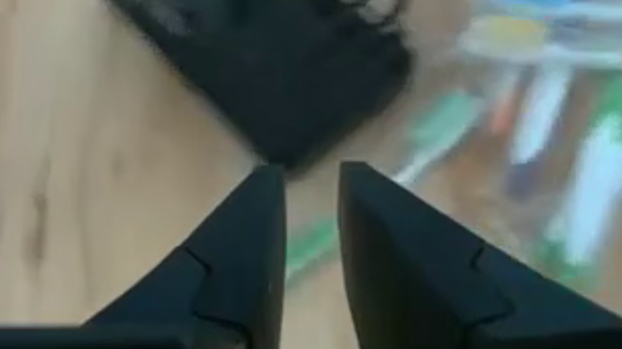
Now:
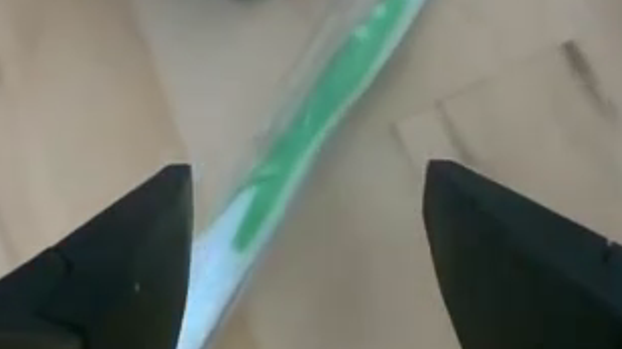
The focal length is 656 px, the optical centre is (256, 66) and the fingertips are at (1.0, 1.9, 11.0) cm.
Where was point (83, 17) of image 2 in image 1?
[183, 158]
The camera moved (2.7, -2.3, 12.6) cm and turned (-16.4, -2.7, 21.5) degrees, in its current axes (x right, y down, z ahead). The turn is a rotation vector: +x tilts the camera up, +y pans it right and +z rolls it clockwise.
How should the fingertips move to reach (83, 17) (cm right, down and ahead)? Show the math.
In image 1: (183, 158)
Lens distortion: small
Without the rotation = (183, 158) rotated by (16.4, 2.7, -21.5) degrees = (217, -12)
Shift in x = 217 − 83 = 134 px
Pixels from centre = 217 − 256 = -39 px
Depth = (focal length × move right − pixels from centre × move ahead) ÷ shift = (656 × 2.7 − (-39) × 12.6) ÷ 134 = (1771.2 − (-491.4)) ÷ 134 = 2262.6 ÷ 134 = 16.9 cm
Right of the camera = (x − centre x) × depth ÷ focal length = (83 − 256) × 16.9 ÷ 656 = -4.5 cm
Down from the camera = (y − centre y) × depth ÷ focal length = (17 − 66) × 16.9 ÷ 656 = -1.3 cm
Offset = (right, down, depth) − fingertips = (-4.5, -1.3, 16.9) − (1.0, 1.9, 11.0) = (-5.5, -3.2, 5.9) cm
Would closing now pinch that exact spot? no
